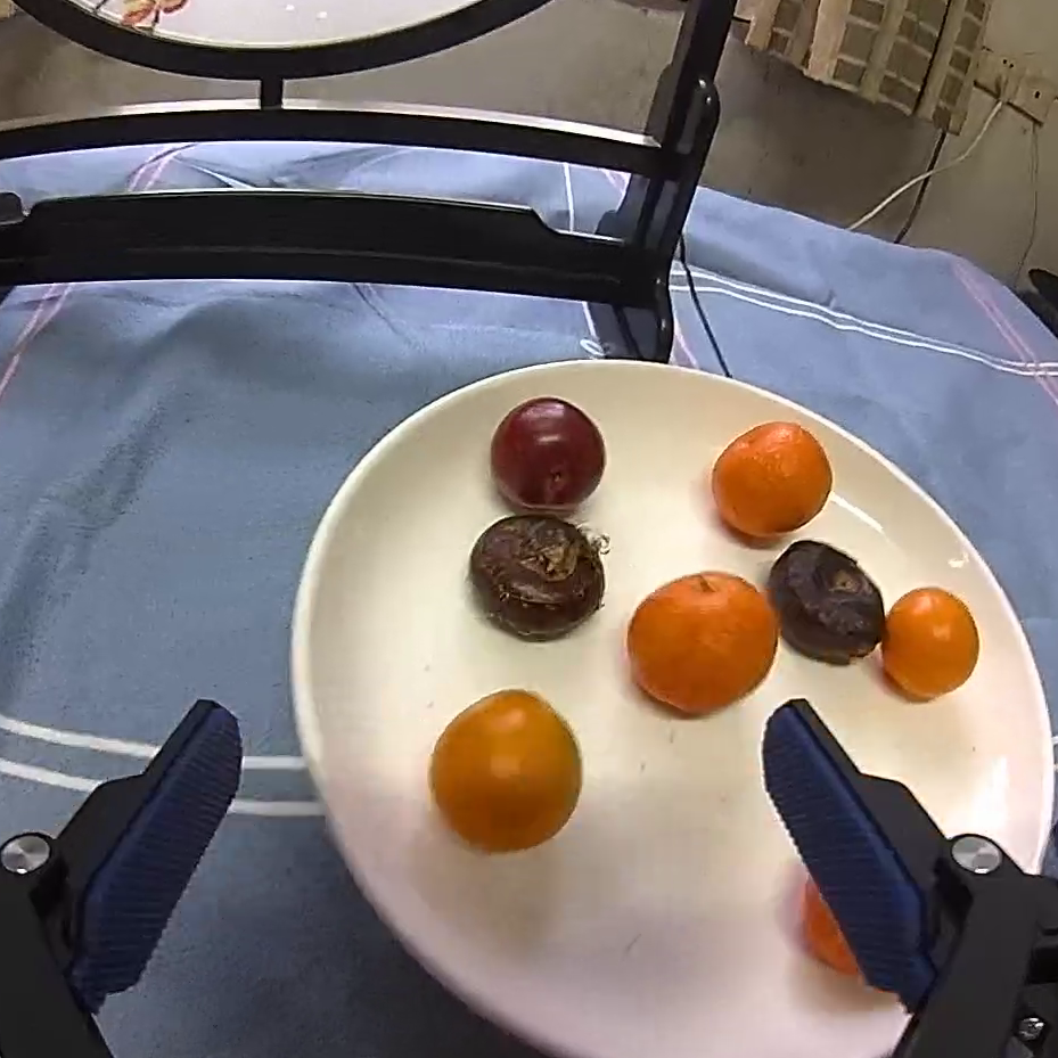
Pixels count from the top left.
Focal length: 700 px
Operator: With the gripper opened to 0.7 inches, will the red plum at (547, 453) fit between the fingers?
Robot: Nope.
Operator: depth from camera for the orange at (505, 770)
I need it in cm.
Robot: 15.3 centimetres.
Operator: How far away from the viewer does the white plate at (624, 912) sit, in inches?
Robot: 6.4 inches.
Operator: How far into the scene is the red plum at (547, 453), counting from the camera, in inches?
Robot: 8.9 inches.
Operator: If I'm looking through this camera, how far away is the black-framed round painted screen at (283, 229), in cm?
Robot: 28.1 centimetres.
